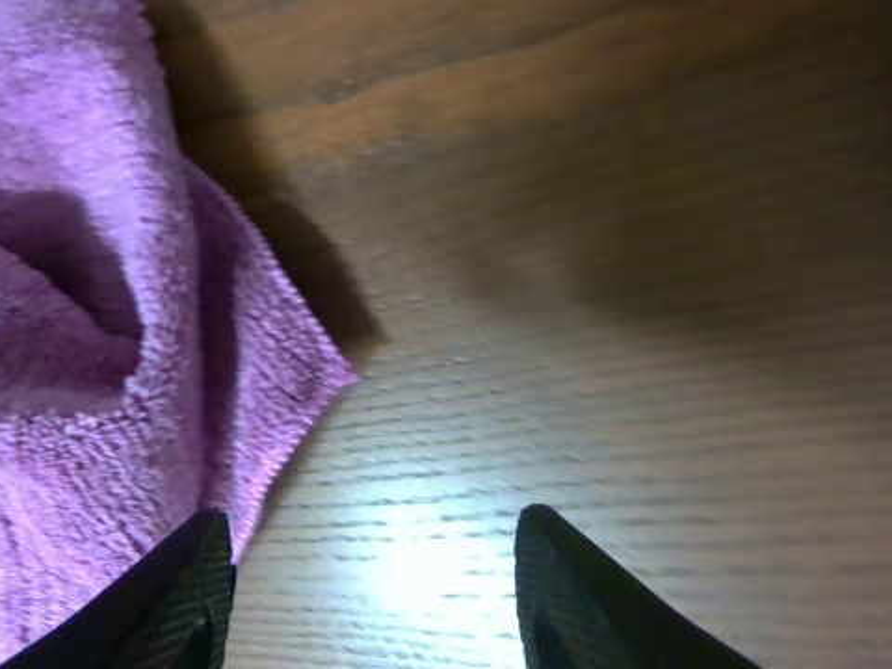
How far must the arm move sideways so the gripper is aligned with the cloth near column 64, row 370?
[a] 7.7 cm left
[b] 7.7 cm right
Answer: a
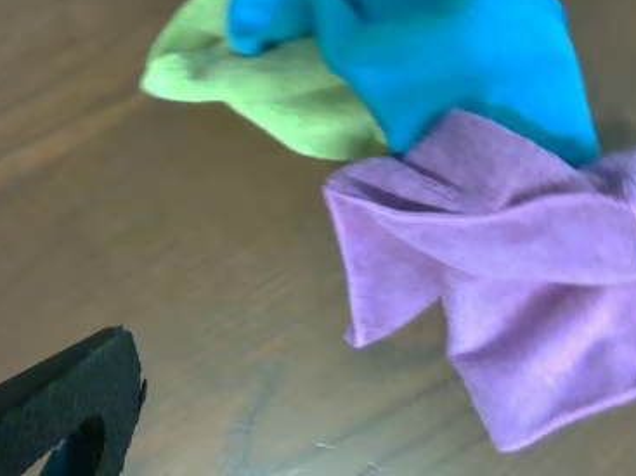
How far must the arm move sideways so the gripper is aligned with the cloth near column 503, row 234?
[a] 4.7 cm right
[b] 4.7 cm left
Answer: a
